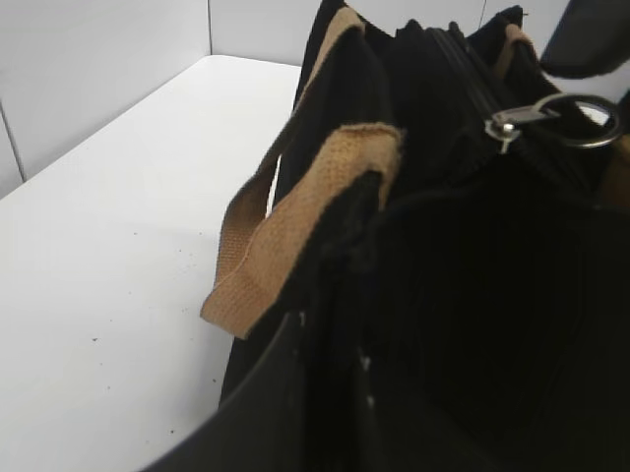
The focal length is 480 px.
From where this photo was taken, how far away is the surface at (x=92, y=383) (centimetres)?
24.2

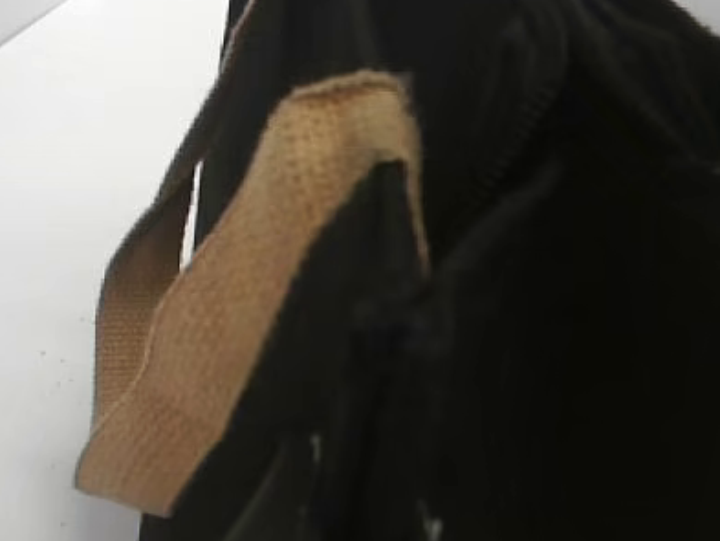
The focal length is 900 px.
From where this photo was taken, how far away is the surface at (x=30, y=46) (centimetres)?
53.4

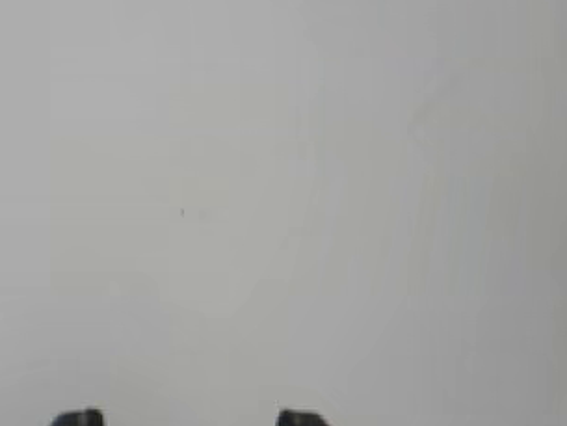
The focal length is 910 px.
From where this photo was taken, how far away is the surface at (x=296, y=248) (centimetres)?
40.9

